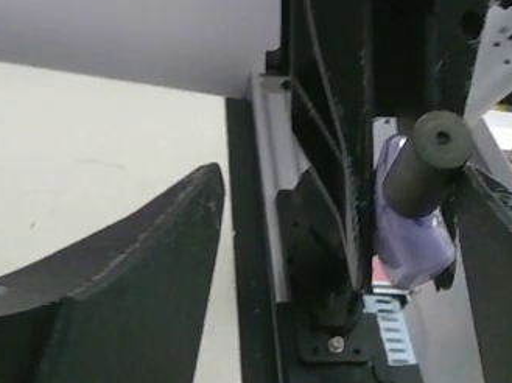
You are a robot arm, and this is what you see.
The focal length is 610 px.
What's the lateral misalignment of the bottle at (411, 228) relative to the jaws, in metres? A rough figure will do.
0.02 m right

